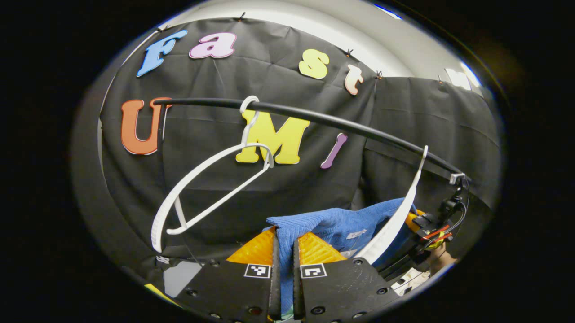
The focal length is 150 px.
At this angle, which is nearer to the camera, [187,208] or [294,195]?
[187,208]

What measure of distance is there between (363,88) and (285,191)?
34.68 inches

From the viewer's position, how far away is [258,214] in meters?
0.73

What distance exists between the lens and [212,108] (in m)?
0.46

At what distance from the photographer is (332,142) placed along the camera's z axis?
2.480ft

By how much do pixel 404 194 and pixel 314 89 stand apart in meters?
0.80

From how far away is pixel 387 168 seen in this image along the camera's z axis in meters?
0.71

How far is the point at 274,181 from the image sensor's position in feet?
2.27

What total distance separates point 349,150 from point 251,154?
58.8 centimetres

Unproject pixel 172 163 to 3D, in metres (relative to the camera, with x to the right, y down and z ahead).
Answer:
(-0.497, 0.001, 0.467)

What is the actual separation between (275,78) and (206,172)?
21.53 inches

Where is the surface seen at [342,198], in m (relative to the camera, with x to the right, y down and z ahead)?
(0.384, 0.280, 0.919)

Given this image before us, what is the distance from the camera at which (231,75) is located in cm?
43.1

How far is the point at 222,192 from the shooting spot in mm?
598

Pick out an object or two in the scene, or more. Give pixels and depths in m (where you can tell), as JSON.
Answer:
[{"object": "rail", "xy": [314, 117], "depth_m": 0.176}, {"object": "blue garment", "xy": [334, 226]}]

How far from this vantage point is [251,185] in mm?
644

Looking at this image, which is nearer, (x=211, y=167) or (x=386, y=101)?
(x=211, y=167)
